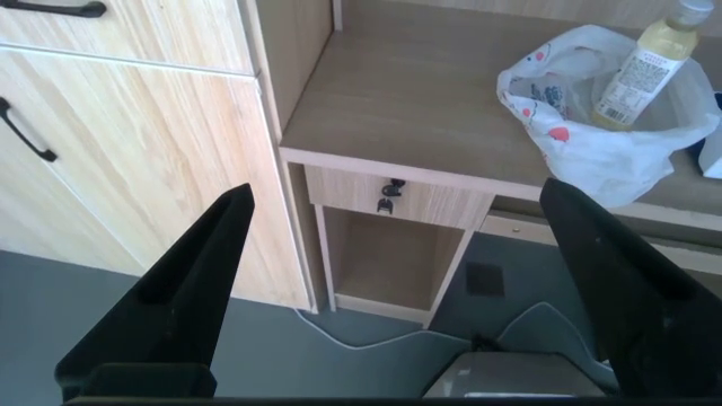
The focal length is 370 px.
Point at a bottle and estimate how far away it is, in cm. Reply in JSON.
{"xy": [668, 41], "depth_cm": 45.8}
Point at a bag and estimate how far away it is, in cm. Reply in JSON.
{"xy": [610, 162], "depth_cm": 43.6}
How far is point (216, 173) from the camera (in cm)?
59.7
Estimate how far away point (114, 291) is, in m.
1.165
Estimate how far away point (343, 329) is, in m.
1.089
